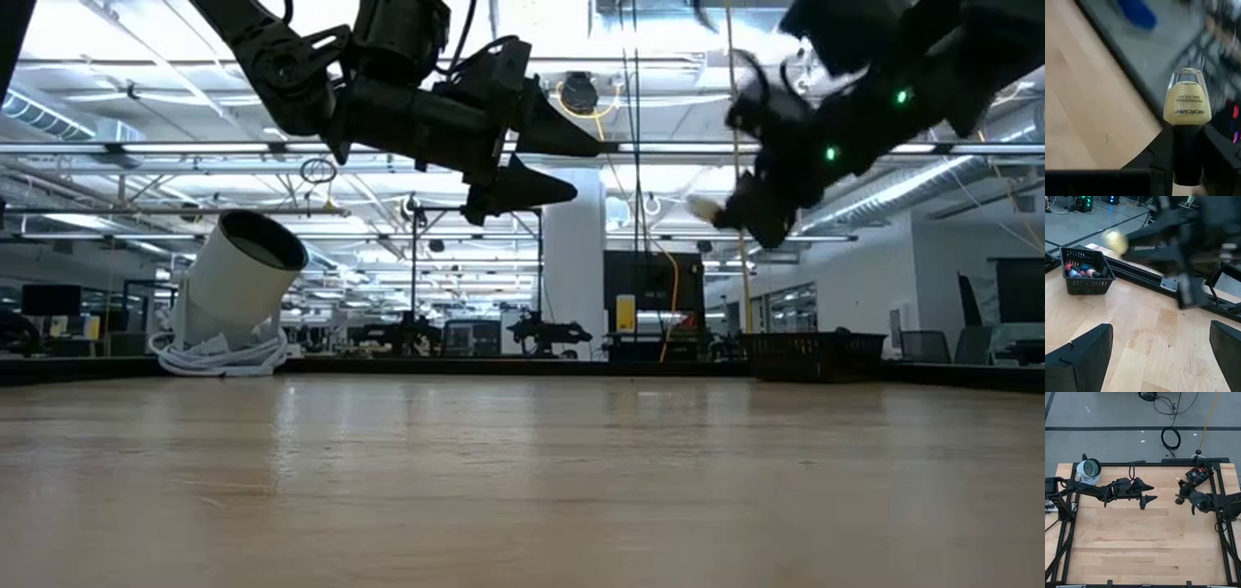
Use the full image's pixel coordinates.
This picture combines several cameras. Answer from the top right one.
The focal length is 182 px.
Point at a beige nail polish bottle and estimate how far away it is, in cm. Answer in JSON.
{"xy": [1184, 102], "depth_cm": 9.6}
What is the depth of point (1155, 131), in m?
0.369
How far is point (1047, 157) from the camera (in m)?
0.211
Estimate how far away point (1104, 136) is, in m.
0.281
